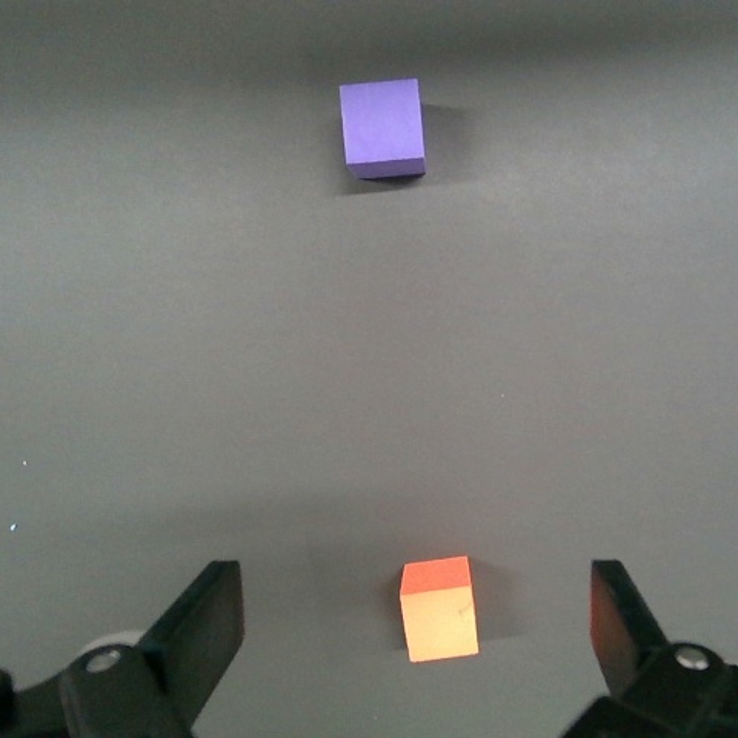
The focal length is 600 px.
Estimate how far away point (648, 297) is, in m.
0.531
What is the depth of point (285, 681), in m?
0.580
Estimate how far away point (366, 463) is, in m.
0.551
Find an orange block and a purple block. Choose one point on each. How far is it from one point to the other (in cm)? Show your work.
Orange block: pixel (437, 592), depth ≈ 50.9 cm
Purple block: pixel (380, 111), depth ≈ 45.2 cm
Offset in the image plane ≈ 39.0 cm
Depth offset = 50.9 − 45.2 = 5.7 cm
Total distance = √(offset in the image plane² + depth offset²) = √(39.0² + 5.7²) = 39.4 cm
